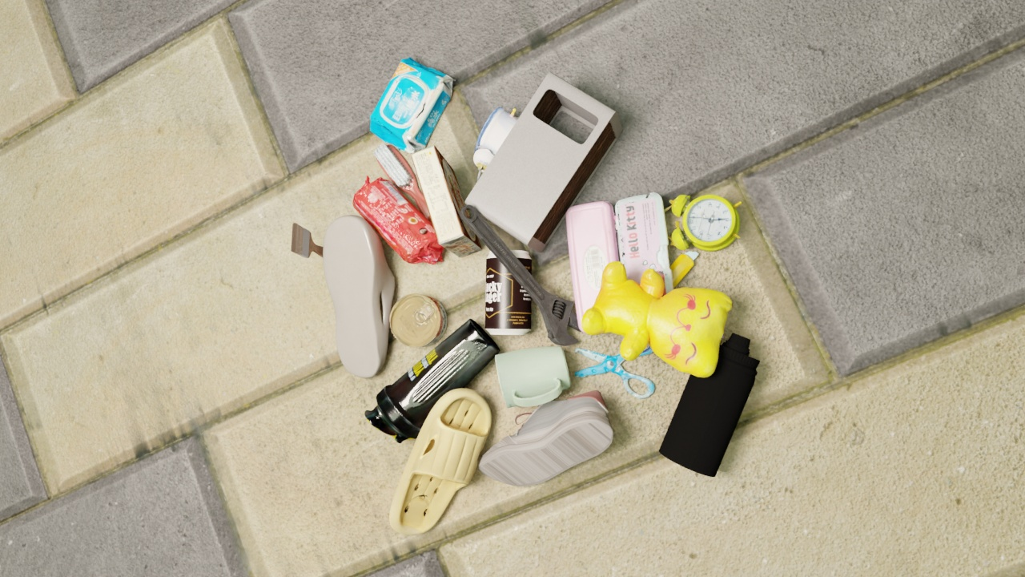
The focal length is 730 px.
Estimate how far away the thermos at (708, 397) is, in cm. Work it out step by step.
Edge pixels: (739, 335), (684, 467)
True span across the line of sight: about 20.6 cm
Apparent span = sqrt((739 - 684)^2 + (467 - 335)^2) = 143 px
Depth = focal length * true span / apparent span = 730 * 20.6 / 143 = 105.2 cm
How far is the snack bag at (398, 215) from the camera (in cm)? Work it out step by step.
Edge pixels: (364, 181), (442, 260)
True span across the line of sight: about 17.8 cm
Apparent span = sqrt((442 - 364)^2 + (260 - 181)^2) = 111 px
Depth = focal length * true span / apparent span = 730 * 17.8 / 111 = 117.1 cm
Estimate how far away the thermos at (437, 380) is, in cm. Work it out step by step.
Edge pixels: (483, 328), (381, 431)
True span across the line of sight: about 22.7 cm
Apparent span = sqrt((483 - 381)^2 + (431 - 328)^2) = 145 px
Depth = focal length * true span / apparent span = 730 * 22.7 / 145 = 114.3 cm
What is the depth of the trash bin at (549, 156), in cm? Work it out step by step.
Edge pixels: (589, 94), (501, 229)
True span across the line of sight: about 24.3 cm
Apparent span = sqrt((589 - 501)^2 + (229 - 94)^2) = 161 px
Depth = focal length * true span / apparent span = 730 * 24.3 / 161 = 110.2 cm
